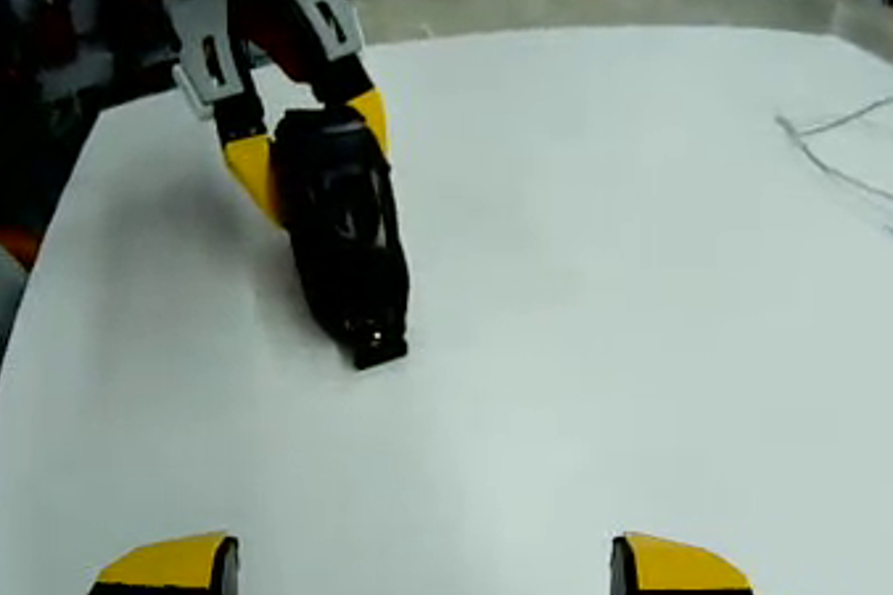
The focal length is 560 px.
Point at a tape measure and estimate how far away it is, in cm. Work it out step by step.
Pixel: (344, 234)
Endpoints: (318, 110), (365, 365)
Apparent span = √((365 − 318)² + (365 − 110)²) = 259 px
Real span ≈ 11.2 cm
Depth = focal length × real span ÷ apparent span = 560 × 11.2 ÷ 259 = 24.2 cm
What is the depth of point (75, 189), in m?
0.369
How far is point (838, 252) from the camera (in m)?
0.272
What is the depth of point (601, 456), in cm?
19.1
